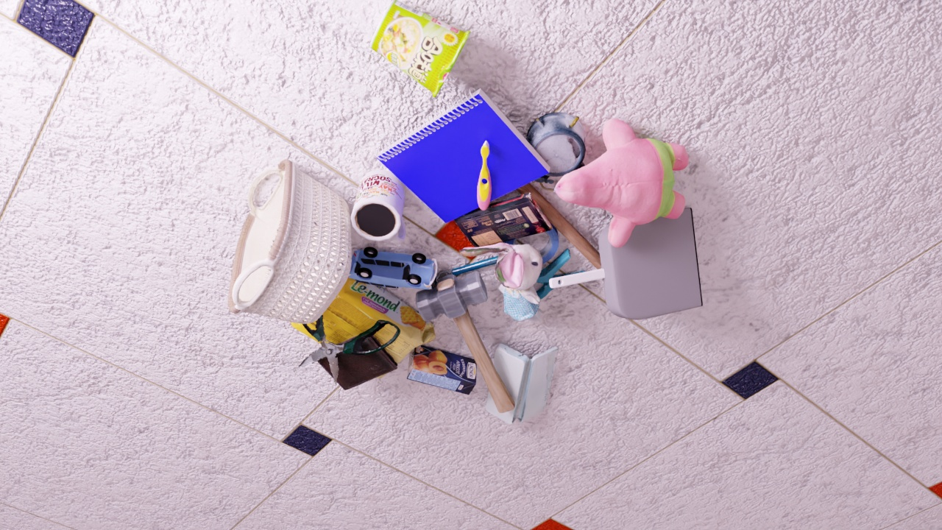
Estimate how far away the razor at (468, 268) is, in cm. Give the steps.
Edge pixels: (437, 278), (497, 257)
Actual size across the line of sight ≈ 11.1 cm
Size in the image = sqrt((497 - 437)^2 + (278 - 257)^2) = 64 px
Focal length ≈ 680 px
Depth = focal length * actual size / size in the image = 680 * 11.1 / 64 = 117.9 cm
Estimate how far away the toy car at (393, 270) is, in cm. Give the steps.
Edge pixels: (351, 262), (437, 273)
Actual size across the line of sight ≈ 14.7 cm
Size in the image = sqrt((437 - 351)^2 + (273 - 262)^2) = 87 px
Depth = focal length * actual size / size in the image = 680 * 14.7 / 87 = 114.9 cm
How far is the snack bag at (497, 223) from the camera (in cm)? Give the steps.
Edge pixels: (463, 233), (540, 210)
Actual size across the line of sight ≈ 13.0 cm
Size in the image = sqrt((540 - 463)^2 + (233 - 210)^2) = 80 px
Depth = focal length * actual size / size in the image = 680 * 13.0 / 80 = 110.5 cm
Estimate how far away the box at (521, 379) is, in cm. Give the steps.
Edge pixels: (517, 350), (506, 423)
Actual size across the line of sight ≈ 14.6 cm
Size in the image = sqrt((517 - 506)^2 + (423 - 350)^2) = 74 px
Depth = focal length * actual size / size in the image = 680 * 14.6 / 74 = 134.2 cm
